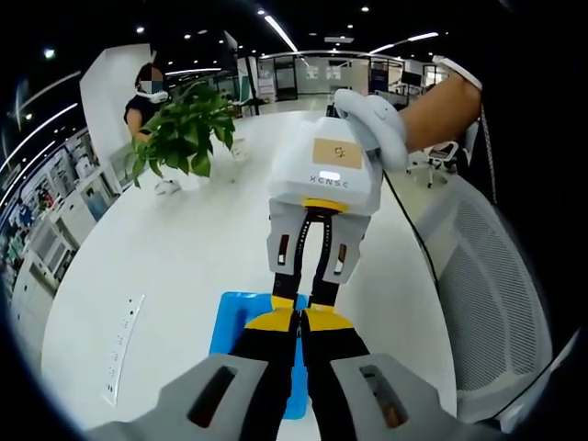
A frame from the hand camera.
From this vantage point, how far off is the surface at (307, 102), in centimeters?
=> About 493.0 centimeters.
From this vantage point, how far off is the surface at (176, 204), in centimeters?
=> About 53.3 centimeters.
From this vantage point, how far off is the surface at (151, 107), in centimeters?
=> About 93.6 centimeters.
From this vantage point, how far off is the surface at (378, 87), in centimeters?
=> About 432.5 centimeters.
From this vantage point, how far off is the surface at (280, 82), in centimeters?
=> About 491.2 centimeters.
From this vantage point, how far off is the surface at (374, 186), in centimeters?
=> About 9.8 centimeters.
